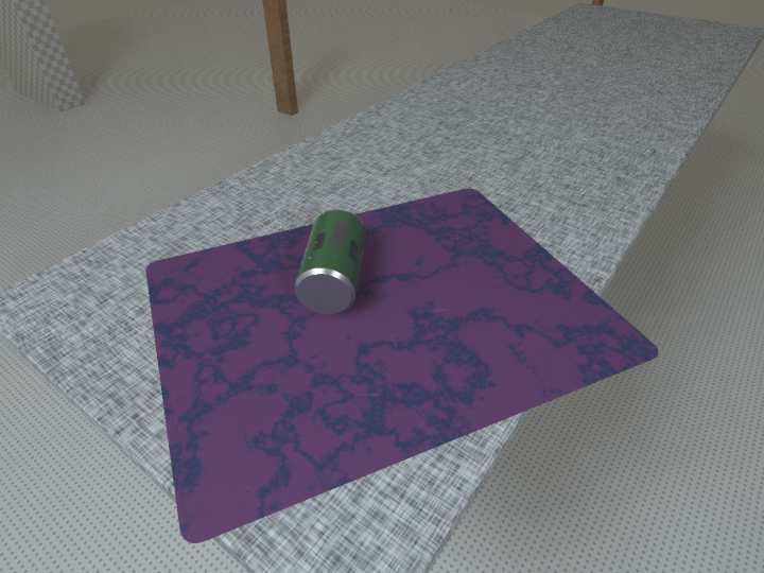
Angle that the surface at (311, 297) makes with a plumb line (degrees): 0°
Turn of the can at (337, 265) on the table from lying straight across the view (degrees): 86°
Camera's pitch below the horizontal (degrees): 41°
